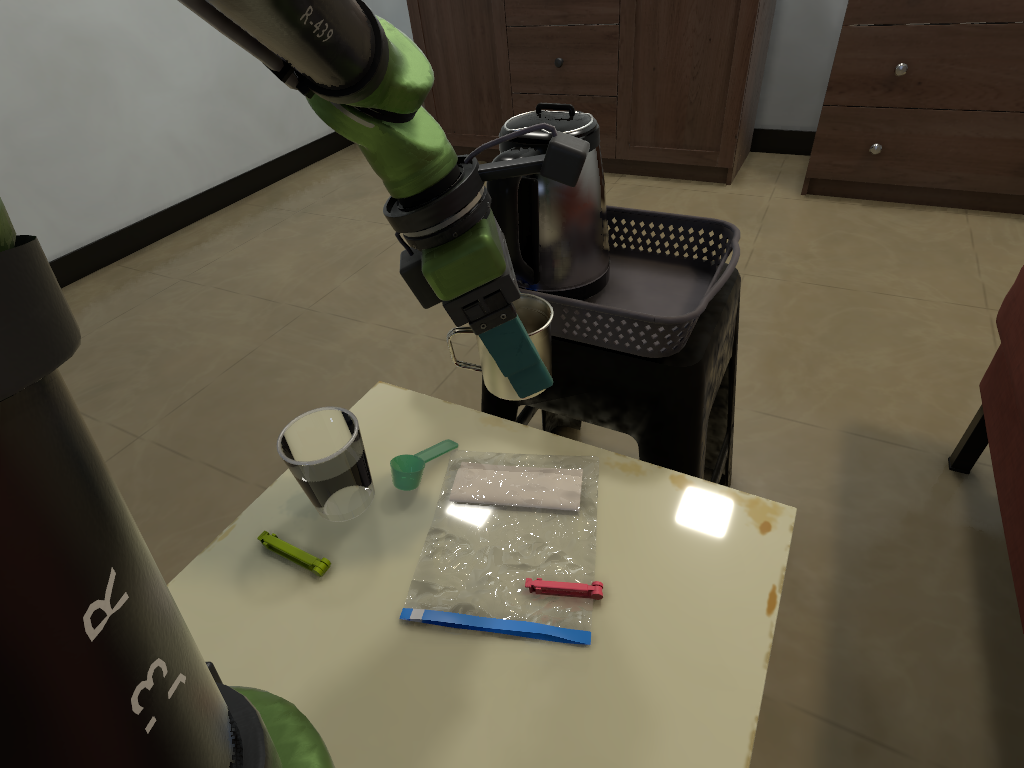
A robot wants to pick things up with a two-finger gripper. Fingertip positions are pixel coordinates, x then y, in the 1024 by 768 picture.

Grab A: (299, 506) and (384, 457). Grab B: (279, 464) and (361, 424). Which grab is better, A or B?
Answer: B

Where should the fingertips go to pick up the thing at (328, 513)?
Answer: [[282, 474], [370, 436]]

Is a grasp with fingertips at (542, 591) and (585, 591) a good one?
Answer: No

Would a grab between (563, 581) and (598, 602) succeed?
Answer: No

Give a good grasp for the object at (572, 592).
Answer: [[563, 608], [565, 576]]

